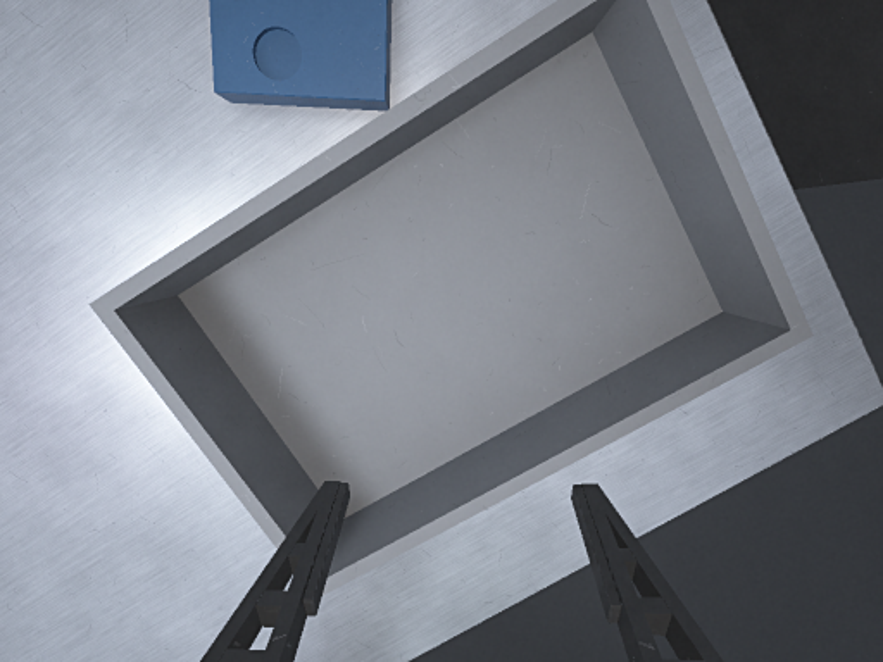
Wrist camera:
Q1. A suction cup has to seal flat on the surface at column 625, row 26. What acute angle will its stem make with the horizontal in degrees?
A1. Roughly 0°.

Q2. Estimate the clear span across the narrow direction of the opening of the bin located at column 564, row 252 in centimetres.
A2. Roughly 16.0 centimetres.

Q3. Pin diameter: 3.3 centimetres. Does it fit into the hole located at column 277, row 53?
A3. Nope.

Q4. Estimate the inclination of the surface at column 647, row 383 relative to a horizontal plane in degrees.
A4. Roughly 90°.

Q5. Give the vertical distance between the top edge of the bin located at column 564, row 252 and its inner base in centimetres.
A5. Roughly 4.9 centimetres.

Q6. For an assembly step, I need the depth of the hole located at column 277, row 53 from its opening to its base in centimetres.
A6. Roughly 0.3 centimetres.

